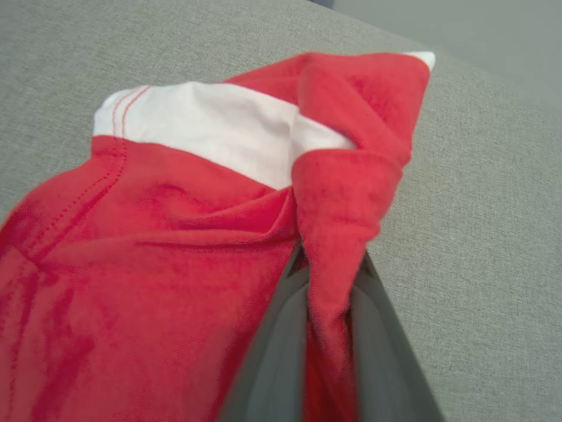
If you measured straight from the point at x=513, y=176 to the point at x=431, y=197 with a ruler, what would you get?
9.8 centimetres.
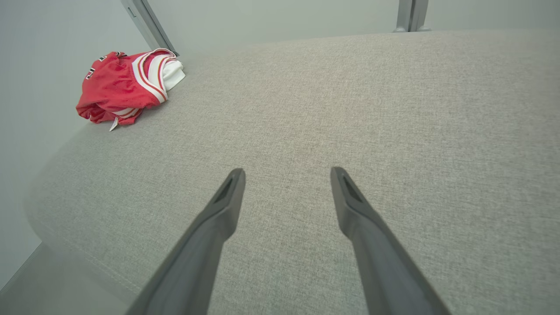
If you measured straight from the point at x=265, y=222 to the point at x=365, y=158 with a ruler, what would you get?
10.9 centimetres.
